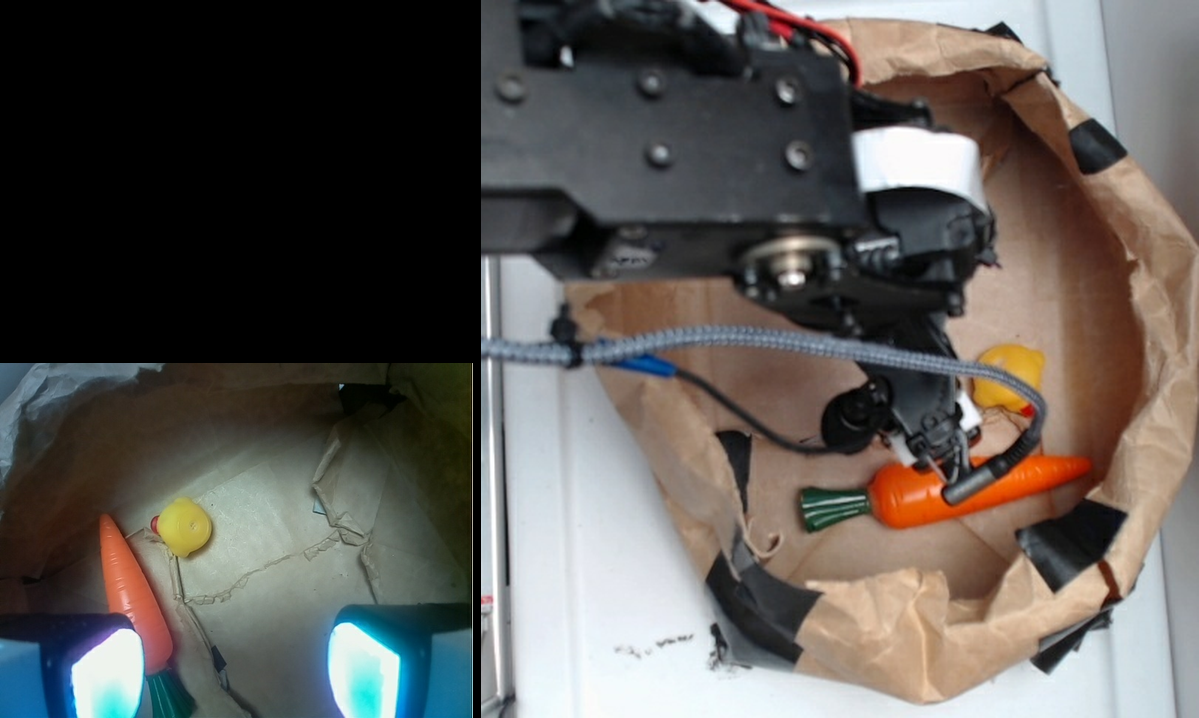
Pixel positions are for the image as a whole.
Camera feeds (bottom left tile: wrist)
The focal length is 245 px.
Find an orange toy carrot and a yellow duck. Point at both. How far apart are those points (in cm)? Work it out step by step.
Orange toy carrot: at (131, 584), depth ≈ 13.8 cm
Yellow duck: at (185, 526), depth ≈ 14.1 cm
Offset across the image ≈ 4.5 cm
Depth offset = 14.1 − 13.8 = 0.3 cm
Total distance = √(offset across the image² + depth offset²) = √(4.5² + 0.3²) = 4.5 cm
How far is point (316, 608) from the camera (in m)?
0.14
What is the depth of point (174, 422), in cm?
13.6
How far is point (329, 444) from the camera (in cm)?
13.5
